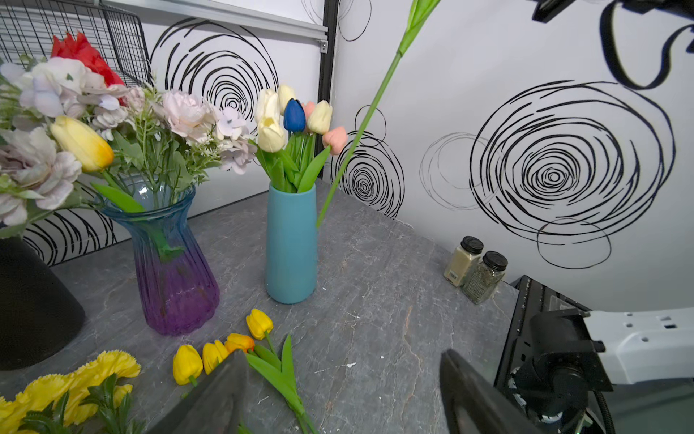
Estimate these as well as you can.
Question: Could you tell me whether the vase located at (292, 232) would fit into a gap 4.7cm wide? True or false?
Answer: false

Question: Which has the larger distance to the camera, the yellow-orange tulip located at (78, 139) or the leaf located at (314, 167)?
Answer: the leaf

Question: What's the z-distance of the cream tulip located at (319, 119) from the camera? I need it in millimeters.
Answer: 351mm

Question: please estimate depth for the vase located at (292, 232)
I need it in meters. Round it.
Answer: 0.38m

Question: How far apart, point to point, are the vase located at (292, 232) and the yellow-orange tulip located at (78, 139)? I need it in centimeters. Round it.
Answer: 24cm

